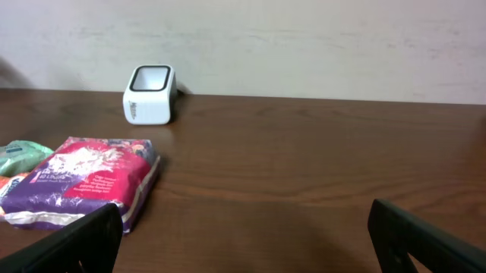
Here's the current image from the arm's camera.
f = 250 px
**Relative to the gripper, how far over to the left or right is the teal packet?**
Left by 305 millimetres

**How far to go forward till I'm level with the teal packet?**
224 millimetres

